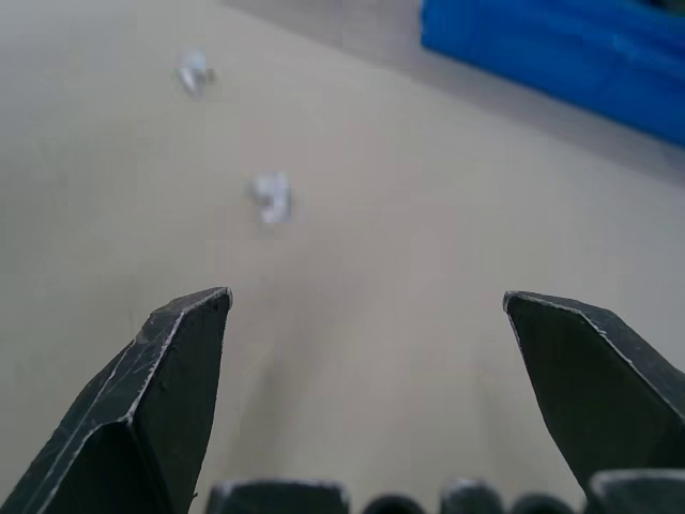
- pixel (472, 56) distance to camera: 348 millimeters.
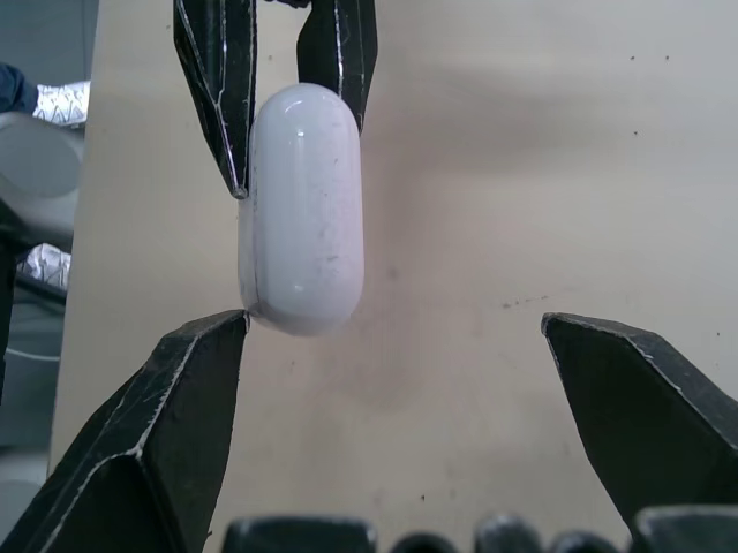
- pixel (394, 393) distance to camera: 153 millimeters.
